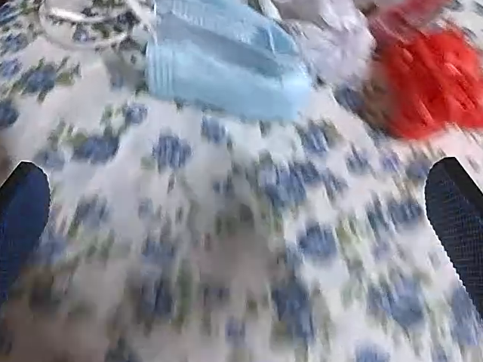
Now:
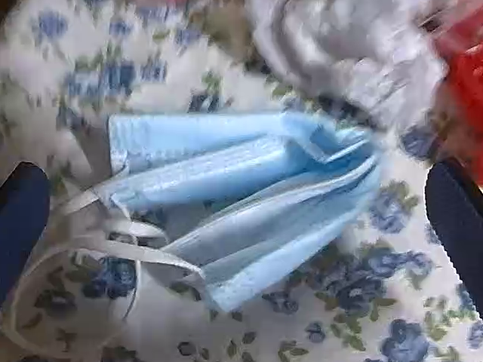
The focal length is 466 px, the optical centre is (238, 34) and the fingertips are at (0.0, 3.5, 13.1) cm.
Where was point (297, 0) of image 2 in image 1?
out of view
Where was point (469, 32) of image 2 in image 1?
[402, 21]
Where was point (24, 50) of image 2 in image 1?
out of view
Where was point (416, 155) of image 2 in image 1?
[348, 108]
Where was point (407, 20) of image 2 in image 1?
out of view
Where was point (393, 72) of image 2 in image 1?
[334, 36]
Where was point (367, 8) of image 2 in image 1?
out of view
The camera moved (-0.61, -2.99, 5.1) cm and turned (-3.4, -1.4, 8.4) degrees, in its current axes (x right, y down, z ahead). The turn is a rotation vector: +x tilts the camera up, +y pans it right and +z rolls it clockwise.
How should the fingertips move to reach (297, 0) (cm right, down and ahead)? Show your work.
Same point in image 1: out of view, so can't triangulate
Estimated depth ~ 15.9 cm
Right of the camera = (x - centre x) * depth / focal length = (297 - 238) * 15.9 / 466 = 2.0 cm
Down from the camera = (y - centre y) * depth / focal length = (0 - 34) * 15.9 / 466 = -1.2 cm
Offset = (right, down, depth) - fingertips = (2.0, -1.2, 15.9) - (0.0, 3.5, 13.1) = (2.0, -4.7, 2.8) cm
Is that point where the fingertips would close? no
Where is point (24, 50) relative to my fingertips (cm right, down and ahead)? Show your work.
Same point in image 1: out of view, so can't triangulate
Estimated depth ~ 16.8 cm
Right of the camera ~ -8.3 cm
Down from the camera ~ 0.6 cm
Offset = (right, down, depth) - fingertips = (-8.3, 0.6, 16.8) - (0.0, 3.5, 13.1) = (-8.3, -2.9, 3.7) cm
Is that point where the fingertips would close? no
